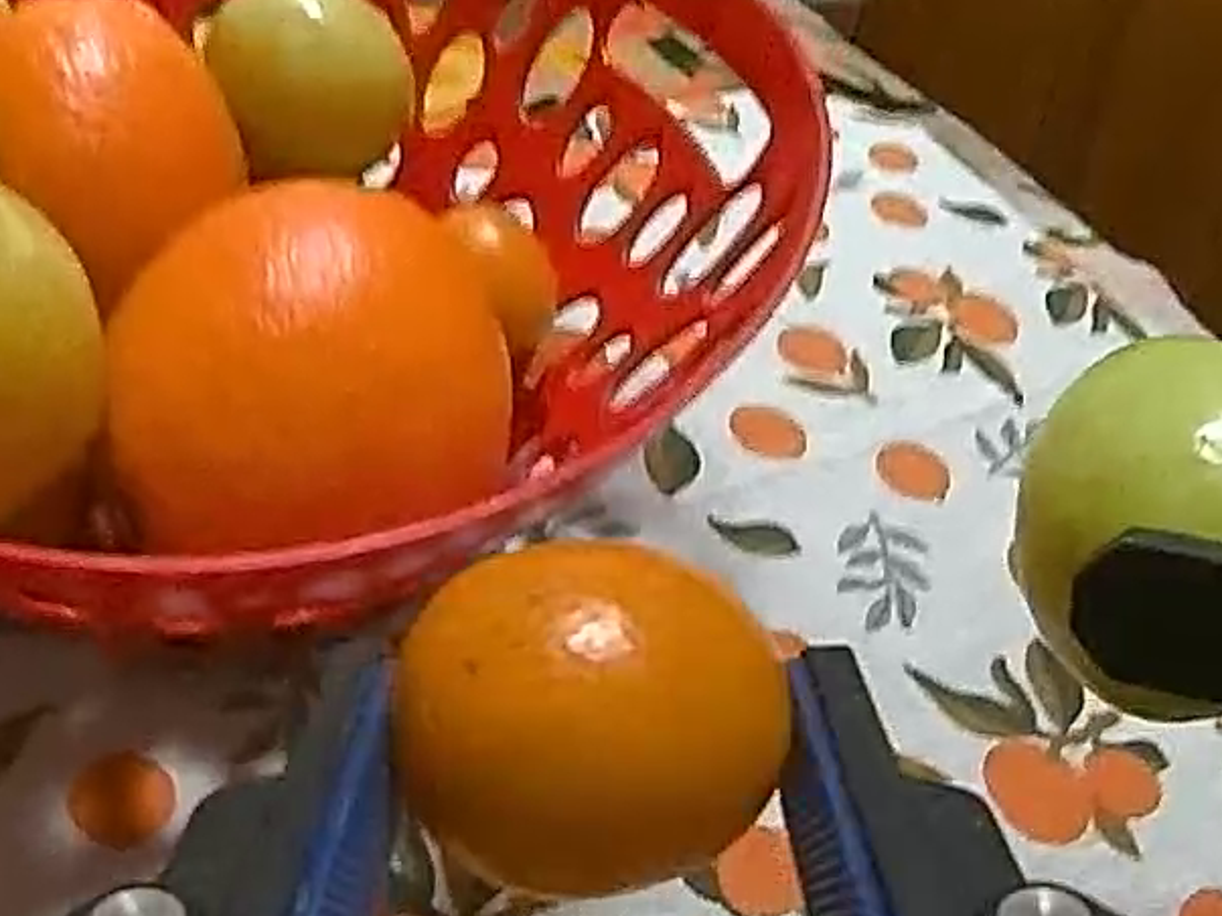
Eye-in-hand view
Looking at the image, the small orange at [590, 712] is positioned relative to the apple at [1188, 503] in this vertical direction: down.
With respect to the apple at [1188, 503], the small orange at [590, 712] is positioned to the left in the frame.
